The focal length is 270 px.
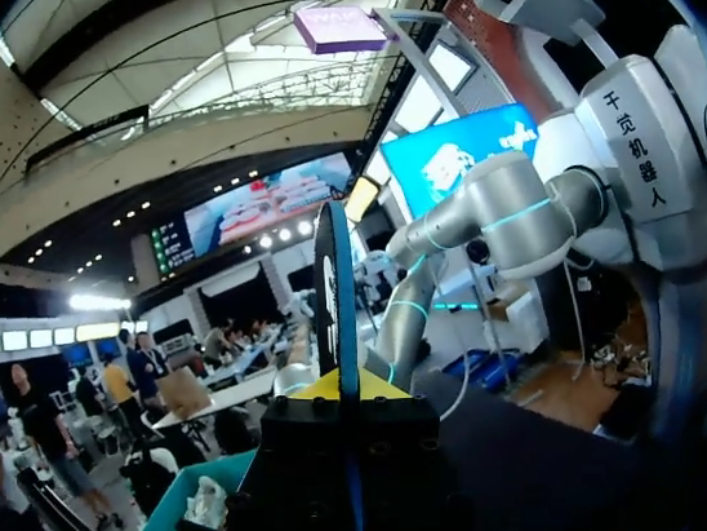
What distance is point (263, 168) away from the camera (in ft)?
20.332

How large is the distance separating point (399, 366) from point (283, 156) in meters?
6.650

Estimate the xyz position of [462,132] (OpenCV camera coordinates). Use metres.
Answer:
(0.614, -0.749, 1.323)

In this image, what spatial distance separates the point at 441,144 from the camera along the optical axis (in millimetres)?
1340

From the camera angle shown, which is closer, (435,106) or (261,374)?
(261,374)

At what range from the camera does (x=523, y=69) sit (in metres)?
1.465

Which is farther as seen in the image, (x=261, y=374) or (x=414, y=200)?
(x=261, y=374)

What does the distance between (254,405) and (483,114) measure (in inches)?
111.67

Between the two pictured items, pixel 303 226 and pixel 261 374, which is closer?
pixel 261 374

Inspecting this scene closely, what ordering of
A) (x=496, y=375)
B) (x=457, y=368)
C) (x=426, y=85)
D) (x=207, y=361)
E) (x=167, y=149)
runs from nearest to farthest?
(x=496, y=375), (x=457, y=368), (x=426, y=85), (x=207, y=361), (x=167, y=149)

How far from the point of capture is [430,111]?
9.483 feet

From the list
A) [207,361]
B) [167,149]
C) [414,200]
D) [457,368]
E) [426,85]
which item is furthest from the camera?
[167,149]

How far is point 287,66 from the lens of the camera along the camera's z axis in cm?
466.0

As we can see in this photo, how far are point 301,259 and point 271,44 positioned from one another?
4.861 m

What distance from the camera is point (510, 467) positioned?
1.188 ft

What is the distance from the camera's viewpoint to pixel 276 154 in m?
6.061

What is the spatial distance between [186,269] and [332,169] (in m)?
4.418

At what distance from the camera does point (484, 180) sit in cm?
32.0

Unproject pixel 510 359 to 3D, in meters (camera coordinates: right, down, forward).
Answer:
(1.215, 0.732, 1.780)

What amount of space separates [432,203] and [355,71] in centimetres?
529.5

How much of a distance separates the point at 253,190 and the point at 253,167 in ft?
1.909

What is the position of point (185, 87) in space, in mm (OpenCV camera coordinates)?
(-3574, -3769, 4043)

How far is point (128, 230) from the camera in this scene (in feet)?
17.363
